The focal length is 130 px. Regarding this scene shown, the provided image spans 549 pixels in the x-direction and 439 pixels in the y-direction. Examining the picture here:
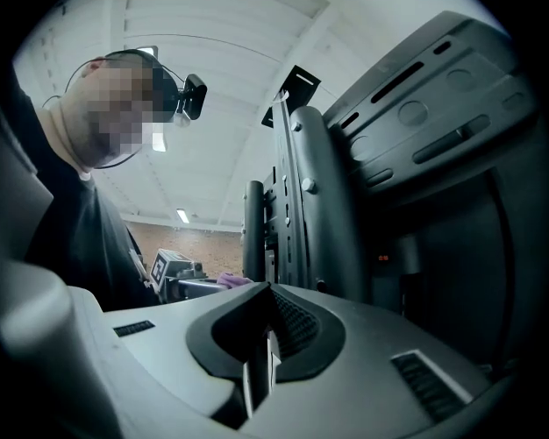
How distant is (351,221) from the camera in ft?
0.369

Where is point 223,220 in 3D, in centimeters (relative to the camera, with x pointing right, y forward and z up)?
(-168.5, 417.9, -3.2)

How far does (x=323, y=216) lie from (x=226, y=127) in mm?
1771

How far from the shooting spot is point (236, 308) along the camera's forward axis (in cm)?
6.9

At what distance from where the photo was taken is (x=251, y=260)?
26.9 cm

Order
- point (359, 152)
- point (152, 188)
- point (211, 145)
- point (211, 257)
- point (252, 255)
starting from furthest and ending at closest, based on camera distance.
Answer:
point (211, 257), point (152, 188), point (211, 145), point (252, 255), point (359, 152)

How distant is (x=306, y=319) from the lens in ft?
0.225

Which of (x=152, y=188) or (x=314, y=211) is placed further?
(x=152, y=188)

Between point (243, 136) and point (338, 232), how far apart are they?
181.7cm

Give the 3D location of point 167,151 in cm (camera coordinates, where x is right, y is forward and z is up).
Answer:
(-159.8, 152.4, 102.1)

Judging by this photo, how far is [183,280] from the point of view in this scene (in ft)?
0.613

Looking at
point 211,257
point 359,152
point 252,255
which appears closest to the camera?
point 359,152

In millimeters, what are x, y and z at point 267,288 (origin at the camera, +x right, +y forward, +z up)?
(-5, 100, -56)

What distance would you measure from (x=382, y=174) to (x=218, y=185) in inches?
108.61

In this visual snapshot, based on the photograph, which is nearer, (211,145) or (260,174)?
(211,145)

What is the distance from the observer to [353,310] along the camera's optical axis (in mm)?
62

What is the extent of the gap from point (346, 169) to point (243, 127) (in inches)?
66.61

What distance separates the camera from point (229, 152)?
68.39 inches

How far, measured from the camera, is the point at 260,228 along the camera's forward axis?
0.291 m

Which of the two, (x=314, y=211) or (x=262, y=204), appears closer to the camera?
(x=314, y=211)

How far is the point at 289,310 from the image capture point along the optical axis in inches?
3.22

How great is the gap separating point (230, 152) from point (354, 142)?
1980 mm

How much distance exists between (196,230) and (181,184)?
216.3 centimetres
